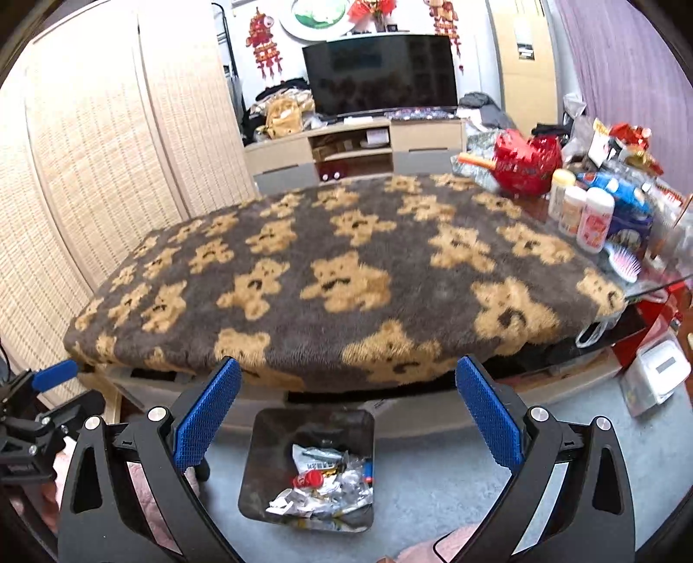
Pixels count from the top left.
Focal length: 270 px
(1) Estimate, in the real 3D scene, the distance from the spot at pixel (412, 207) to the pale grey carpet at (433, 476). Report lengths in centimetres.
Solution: The distance is about 57.1 cm.
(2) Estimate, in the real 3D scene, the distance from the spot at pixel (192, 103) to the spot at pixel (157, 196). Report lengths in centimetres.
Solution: The distance is about 42.8 cm.
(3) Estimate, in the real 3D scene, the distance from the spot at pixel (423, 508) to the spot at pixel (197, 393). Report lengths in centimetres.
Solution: The distance is about 56.6 cm.
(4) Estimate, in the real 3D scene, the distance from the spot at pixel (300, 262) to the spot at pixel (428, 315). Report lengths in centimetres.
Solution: The distance is about 21.7 cm.
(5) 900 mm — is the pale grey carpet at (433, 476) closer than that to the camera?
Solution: yes
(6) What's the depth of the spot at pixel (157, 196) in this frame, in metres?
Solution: Maybe 0.757 m.
